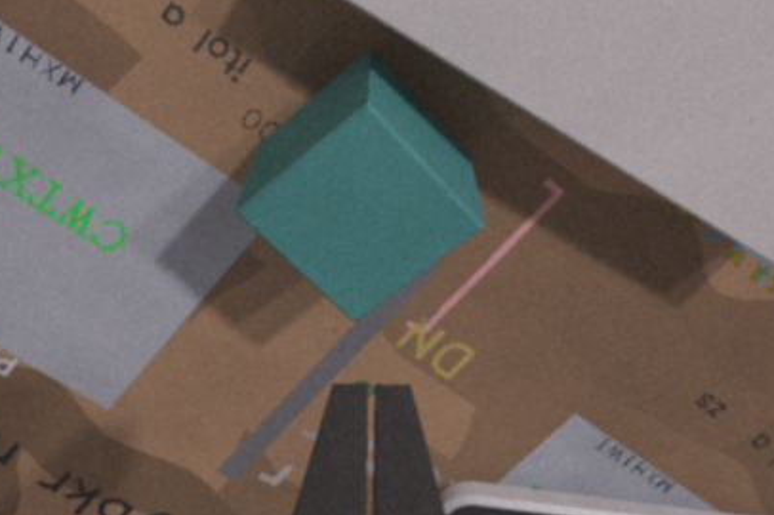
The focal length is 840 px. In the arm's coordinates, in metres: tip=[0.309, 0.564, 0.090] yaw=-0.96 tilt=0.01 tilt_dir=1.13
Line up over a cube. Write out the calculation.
Cube: at (361, 189)
Spot straight below the gripper: (375, 228)
Error right in the picture ≈ -0.002 m
Error up in the picture ≈ 0.009 m
Picture right, in the arm's axes = (cos(yaw), sin(yaw)) = (cos(-0.96), sin(-0.96)) = (0.574, -0.819)
Picture up, in the arm's axes = (-sin(yaw), cos(yaw)) = (0.819, 0.574)
Move = error right × picture right + error up × picture up = -0.002 × (0.574, -0.819) + 0.009 × (0.819, 0.574) = (0.006, 0.007) m
Goal = tip + move = (0.309, 0.564) + (0.006, 0.007) = (0.315, 0.571) m
Length of the move = √(0.006² + 0.007²) = 0.009 m
Lined up before moving (within 0.02 m)? 0.009 < 0.02, so yes
